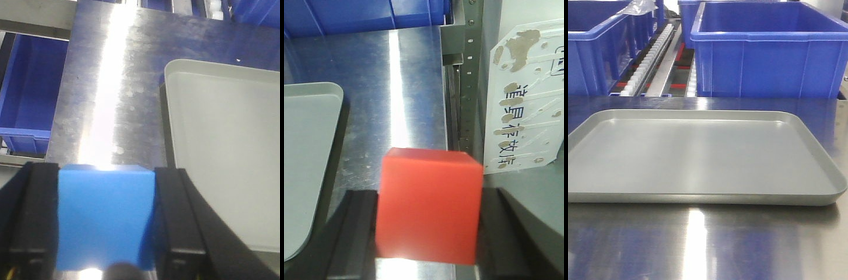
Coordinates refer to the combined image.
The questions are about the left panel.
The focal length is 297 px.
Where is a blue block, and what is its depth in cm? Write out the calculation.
Pixel: (105, 201)
Edges: (106, 267), (107, 166)
Apparent size = sqrt((107 - 106)**2 + (267 - 166)**2) = 101 px
Actual size ~ 3.6 cm
Distance from the camera = focal length * actual size / apparent size = 297 * 3.6 / 101 = 10.6 cm
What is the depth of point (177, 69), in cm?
38.7
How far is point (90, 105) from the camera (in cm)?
34.4
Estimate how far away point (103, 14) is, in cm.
45.6
